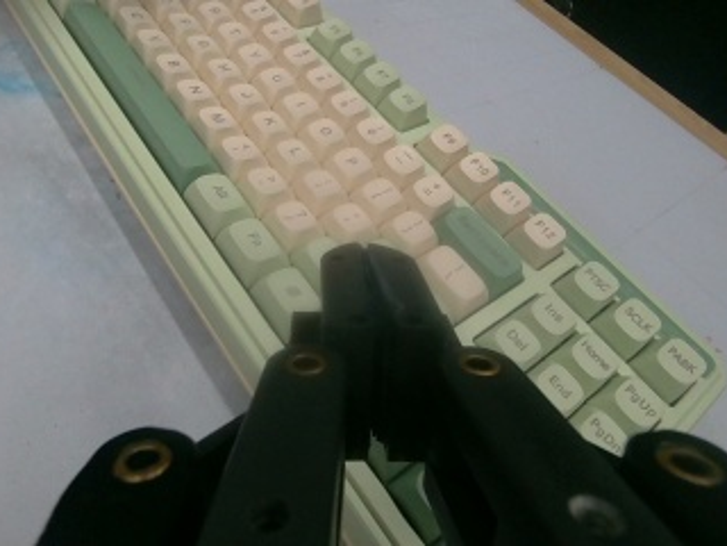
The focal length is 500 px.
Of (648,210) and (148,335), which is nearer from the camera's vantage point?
(148,335)

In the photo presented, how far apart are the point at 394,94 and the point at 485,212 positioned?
0.070 m

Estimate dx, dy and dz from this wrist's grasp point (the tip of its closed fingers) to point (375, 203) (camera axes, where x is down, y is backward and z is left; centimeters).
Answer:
(-3.3, -7.8, -0.5)

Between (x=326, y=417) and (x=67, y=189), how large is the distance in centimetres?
17.4

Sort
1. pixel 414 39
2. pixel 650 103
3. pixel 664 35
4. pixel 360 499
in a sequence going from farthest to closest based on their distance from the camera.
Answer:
pixel 664 35 > pixel 650 103 > pixel 414 39 > pixel 360 499

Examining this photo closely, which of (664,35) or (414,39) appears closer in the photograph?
(414,39)

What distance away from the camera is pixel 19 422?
13.5 cm

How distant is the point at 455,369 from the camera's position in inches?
2.90

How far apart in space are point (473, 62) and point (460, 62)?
0.040ft

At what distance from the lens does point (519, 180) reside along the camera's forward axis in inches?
8.93

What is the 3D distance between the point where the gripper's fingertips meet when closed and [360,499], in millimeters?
47

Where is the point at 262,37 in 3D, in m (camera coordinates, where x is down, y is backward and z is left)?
(-0.113, -0.233, 0.049)

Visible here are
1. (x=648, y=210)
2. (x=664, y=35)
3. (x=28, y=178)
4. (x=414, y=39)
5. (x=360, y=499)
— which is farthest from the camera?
(x=664, y=35)

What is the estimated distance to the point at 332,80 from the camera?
0.222m

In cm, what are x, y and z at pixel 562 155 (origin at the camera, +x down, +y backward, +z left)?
(-7.2, -31.4, -12.2)

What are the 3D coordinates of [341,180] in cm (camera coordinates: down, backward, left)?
(-3.6, -19.6, 0.9)

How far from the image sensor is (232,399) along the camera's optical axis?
0.524 ft

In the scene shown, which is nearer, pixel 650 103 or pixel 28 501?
pixel 28 501

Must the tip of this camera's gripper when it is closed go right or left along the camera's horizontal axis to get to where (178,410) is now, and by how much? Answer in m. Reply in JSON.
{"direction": "left", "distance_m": 0.058}

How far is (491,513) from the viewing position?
0.063 meters

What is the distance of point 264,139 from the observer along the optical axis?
0.195 m

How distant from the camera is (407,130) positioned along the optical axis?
0.746 ft

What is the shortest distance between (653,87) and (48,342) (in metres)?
0.498

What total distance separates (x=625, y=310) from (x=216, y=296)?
14.5 cm

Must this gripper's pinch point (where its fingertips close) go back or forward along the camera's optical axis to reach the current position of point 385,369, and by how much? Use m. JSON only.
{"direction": "back", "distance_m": 0.031}

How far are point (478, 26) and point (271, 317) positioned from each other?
0.336 m

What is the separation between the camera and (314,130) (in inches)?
8.05
